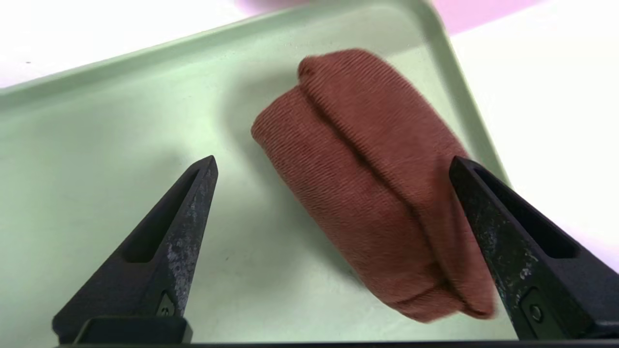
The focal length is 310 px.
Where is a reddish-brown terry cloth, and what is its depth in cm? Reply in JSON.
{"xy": [358, 141], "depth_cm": 13.0}
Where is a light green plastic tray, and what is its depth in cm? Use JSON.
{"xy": [110, 124], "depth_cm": 16.3}
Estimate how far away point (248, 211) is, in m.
0.170
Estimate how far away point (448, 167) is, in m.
0.136
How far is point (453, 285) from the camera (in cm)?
13.5
